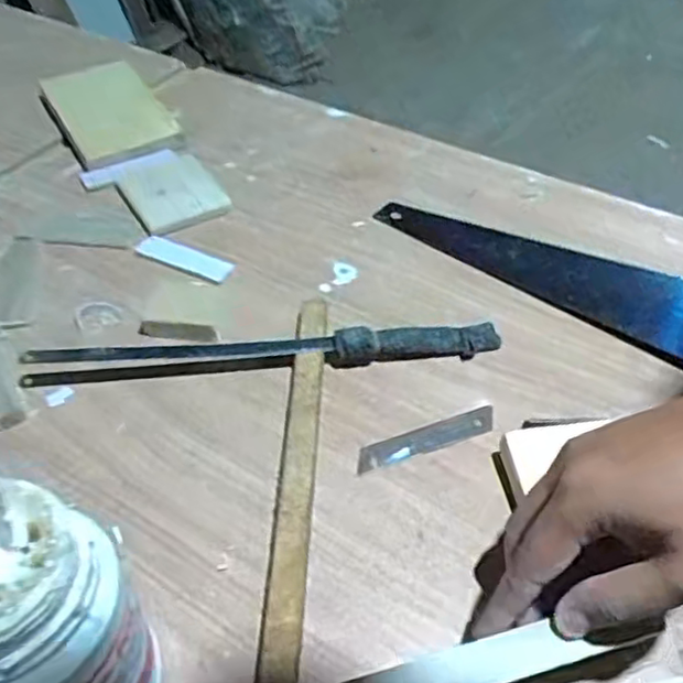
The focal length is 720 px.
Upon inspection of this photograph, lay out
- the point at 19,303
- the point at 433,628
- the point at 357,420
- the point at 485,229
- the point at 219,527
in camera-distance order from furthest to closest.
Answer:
the point at 485,229 > the point at 19,303 > the point at 357,420 > the point at 219,527 > the point at 433,628

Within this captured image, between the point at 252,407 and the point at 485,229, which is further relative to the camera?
the point at 485,229

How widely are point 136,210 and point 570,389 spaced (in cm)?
35.9

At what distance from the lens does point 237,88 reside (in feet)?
2.361

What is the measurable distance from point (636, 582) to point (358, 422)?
0.195 meters

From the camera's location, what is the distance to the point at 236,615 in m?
0.360

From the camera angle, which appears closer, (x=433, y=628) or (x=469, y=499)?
(x=433, y=628)

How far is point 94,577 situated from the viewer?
258mm

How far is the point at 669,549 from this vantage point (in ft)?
0.905

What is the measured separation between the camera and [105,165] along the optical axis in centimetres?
61.6

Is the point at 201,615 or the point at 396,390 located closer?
the point at 201,615

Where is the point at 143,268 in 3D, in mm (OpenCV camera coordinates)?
(-147, -54, 535)

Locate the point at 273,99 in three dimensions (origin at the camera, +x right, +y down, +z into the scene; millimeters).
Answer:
(-67, -238, 710)

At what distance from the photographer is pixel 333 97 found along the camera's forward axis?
2228 mm

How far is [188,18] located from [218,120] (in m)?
1.605

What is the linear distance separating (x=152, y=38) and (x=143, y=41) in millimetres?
98

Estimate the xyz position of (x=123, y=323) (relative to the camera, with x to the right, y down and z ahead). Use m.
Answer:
(-0.150, -0.013, 0.498)

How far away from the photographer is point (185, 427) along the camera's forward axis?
1.442 ft

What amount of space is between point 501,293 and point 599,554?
0.253 m

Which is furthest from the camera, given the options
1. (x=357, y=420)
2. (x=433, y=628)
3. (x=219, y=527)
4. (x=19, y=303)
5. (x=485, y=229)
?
(x=485, y=229)

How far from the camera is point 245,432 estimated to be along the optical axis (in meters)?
0.436

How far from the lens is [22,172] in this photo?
0.624 metres

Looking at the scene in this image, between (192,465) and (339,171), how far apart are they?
1.021ft
